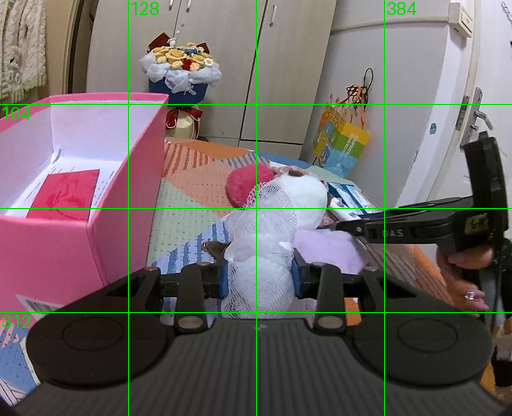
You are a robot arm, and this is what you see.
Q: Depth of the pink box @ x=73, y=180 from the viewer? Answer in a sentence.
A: Looking through the camera, the pink box @ x=73, y=180 is about 24.9 centimeters away.
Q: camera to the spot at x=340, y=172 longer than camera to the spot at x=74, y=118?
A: Yes.
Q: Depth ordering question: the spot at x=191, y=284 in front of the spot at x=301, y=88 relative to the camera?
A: Yes.
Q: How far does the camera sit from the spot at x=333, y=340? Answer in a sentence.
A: In camera coordinates, the spot at x=333, y=340 has a depth of 5.1 centimeters.
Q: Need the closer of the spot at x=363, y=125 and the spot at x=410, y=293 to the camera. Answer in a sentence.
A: Out of the spot at x=363, y=125 and the spot at x=410, y=293, closest to the camera is the spot at x=410, y=293.
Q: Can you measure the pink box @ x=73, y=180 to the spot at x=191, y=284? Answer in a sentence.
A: The pink box @ x=73, y=180 and the spot at x=191, y=284 are 28.3 centimeters apart.
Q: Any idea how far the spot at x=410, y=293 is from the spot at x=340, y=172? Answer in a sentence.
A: Between the spot at x=410, y=293 and the spot at x=340, y=172, the distance is 79.1 centimeters.
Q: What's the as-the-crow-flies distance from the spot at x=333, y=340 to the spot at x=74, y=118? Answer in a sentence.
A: The distance separating the spot at x=333, y=340 and the spot at x=74, y=118 is roughly 39.4 centimeters.
